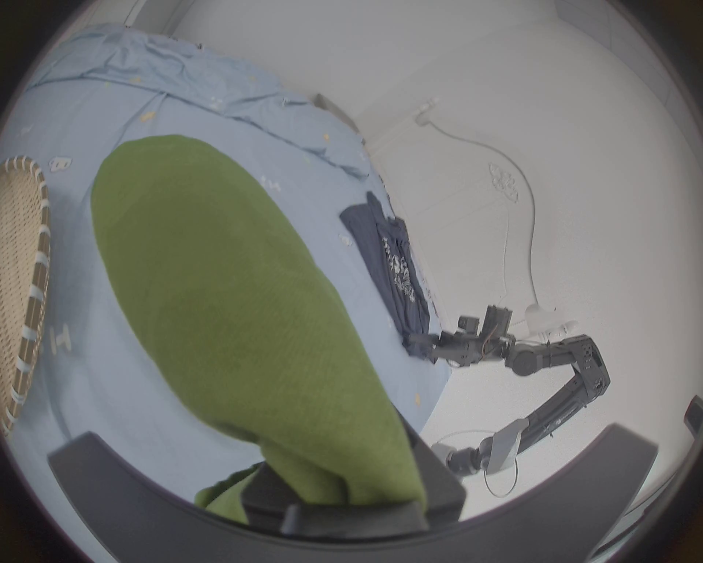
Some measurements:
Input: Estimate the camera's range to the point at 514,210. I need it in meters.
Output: 0.636 m.
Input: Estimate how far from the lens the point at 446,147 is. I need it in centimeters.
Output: 81.4 cm.
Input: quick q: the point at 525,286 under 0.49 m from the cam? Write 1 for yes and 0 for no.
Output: 0
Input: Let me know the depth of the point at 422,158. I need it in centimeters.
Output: 89.9 cm.
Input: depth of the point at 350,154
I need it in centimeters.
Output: 65.6 cm.
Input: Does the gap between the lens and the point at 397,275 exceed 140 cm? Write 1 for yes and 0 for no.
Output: 0
